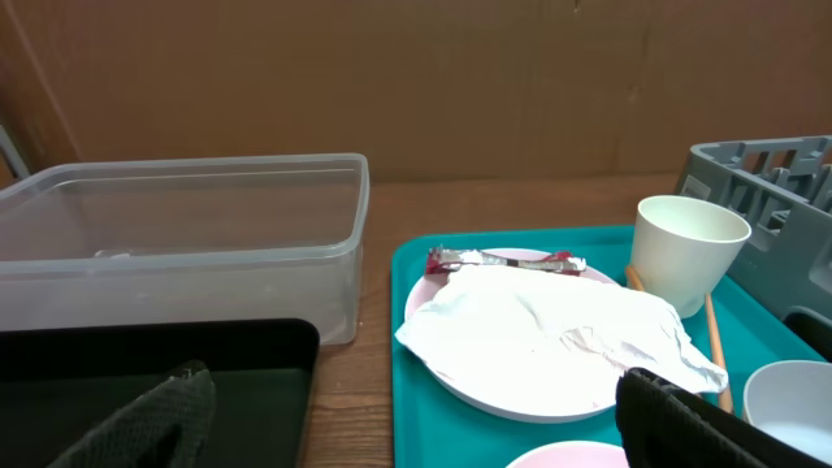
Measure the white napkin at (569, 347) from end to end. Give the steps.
Actual size ≈ 20.2 cm
Edge pixels: (405, 323), (723, 370)
Size in pixels = √((723 - 405)² + (370 - 323)²) = 321 px
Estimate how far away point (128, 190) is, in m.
0.43
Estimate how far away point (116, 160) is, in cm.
60.0
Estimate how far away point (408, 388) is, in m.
0.29
